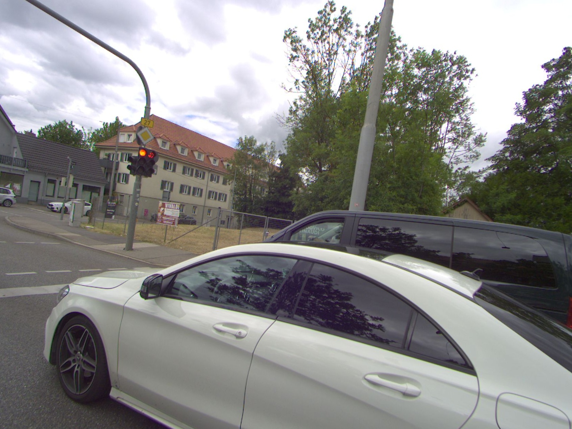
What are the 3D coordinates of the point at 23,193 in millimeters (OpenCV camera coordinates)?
(-27210, -2104, 35495)

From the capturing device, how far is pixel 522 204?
67.6ft

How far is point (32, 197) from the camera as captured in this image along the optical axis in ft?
120

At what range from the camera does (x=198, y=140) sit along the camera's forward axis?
6199cm

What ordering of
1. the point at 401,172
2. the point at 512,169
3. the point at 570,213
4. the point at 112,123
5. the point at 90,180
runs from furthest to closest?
the point at 112,123
the point at 90,180
the point at 512,169
the point at 570,213
the point at 401,172

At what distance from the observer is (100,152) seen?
52.0 metres

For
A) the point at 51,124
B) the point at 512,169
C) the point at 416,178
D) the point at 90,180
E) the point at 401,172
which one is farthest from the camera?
the point at 51,124

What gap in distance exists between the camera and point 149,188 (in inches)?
1945

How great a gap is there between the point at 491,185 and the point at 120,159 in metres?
46.0

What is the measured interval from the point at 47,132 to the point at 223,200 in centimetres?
2845

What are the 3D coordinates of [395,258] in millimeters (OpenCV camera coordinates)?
(665, 258, 2181)

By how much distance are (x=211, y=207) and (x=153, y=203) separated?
12744mm

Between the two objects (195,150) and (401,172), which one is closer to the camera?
(401,172)

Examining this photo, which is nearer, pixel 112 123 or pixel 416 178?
pixel 416 178

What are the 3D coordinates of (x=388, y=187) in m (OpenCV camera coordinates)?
(3.12, -0.81, 10.99)

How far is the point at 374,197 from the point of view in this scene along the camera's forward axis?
1115cm

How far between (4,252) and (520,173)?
82.7 feet

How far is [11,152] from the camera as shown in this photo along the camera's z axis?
37.5 m

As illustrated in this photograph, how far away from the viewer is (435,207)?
1280 centimetres

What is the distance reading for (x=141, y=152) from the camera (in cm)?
4781

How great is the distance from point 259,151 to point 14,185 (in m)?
26.1

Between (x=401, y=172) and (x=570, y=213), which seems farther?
(x=570, y=213)

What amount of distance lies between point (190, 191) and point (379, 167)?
4776cm
